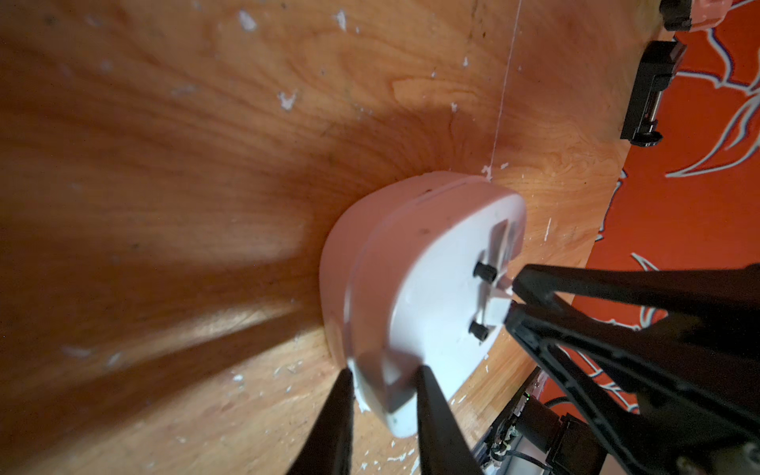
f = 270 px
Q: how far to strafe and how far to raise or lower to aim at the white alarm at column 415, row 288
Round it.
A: Right 1 cm, then up 4 cm.
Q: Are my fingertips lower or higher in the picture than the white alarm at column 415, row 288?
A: Lower.
